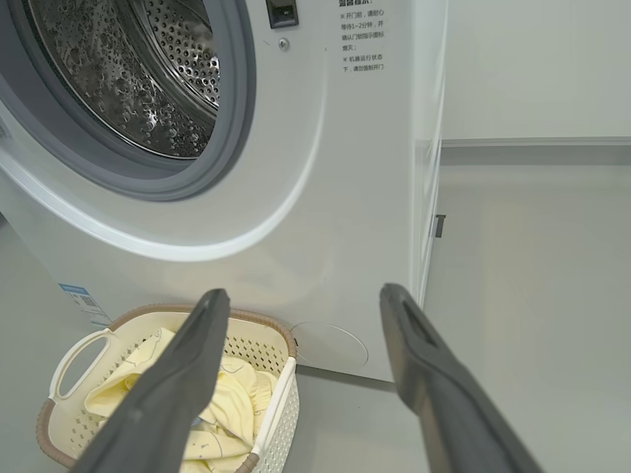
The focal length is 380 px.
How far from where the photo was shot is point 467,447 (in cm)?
6.5

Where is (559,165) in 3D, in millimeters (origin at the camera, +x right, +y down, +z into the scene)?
(565, -164, 903)

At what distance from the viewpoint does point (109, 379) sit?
1.598 feet

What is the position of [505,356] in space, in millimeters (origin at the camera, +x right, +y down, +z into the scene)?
(272, 173, 553)

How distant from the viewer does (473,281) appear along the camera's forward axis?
676 millimetres

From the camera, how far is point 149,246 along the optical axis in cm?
50.4

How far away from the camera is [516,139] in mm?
884

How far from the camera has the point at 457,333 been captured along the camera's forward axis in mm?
594

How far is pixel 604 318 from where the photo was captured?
0.572 metres

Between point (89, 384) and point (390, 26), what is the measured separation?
1.710 feet

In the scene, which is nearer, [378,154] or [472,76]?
[378,154]

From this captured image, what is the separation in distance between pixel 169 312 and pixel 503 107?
788 mm

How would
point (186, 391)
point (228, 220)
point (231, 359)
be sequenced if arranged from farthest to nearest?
point (231, 359) → point (228, 220) → point (186, 391)

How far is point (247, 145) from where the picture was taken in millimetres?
365

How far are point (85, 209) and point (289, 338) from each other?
1.059 ft

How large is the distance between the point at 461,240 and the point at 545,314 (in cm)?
21.4

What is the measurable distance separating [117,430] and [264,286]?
40.0cm

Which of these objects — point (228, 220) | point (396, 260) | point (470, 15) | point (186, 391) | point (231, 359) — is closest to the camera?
point (186, 391)

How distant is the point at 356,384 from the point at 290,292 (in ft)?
0.636

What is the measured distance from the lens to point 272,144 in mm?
355

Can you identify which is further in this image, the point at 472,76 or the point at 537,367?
the point at 472,76

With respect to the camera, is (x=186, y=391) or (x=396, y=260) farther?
(x=396, y=260)

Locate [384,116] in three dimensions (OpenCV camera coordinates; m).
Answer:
(0.051, -0.089, 0.289)
